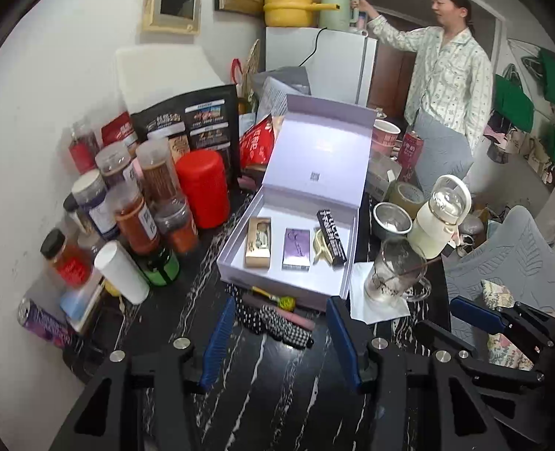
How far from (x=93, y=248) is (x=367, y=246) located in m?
0.562

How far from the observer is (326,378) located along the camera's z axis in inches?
11.22

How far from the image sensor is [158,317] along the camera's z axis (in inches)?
13.53

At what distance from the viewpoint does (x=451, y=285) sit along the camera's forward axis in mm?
509

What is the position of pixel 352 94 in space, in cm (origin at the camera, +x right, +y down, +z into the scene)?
(35.7, -63.9, 92.0)

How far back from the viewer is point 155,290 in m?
0.381

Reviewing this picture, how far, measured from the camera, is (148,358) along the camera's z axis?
0.063 m

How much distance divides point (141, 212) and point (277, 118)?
417 millimetres

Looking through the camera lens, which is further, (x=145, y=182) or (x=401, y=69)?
(x=401, y=69)

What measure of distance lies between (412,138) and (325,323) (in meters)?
0.534

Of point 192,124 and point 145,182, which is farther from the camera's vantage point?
point 192,124

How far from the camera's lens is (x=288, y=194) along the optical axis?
503 millimetres

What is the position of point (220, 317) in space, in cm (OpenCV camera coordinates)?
(-2.5, 3.9, 9.0)

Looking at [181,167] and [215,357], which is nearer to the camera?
[215,357]

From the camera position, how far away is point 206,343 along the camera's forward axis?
0.238ft

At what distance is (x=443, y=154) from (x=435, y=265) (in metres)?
0.435

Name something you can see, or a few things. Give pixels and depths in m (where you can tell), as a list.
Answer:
- gift box [347, 250]
- polka-dot cloth band [268, 320]
- black printed tube [332, 237]: 0.436 m
- black marble-veined table [279, 397]: 0.265 m
- gold carton [258, 242]: 0.416 m
- yellow-headed stick [281, 301]: 0.355 m

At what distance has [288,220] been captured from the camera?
511mm
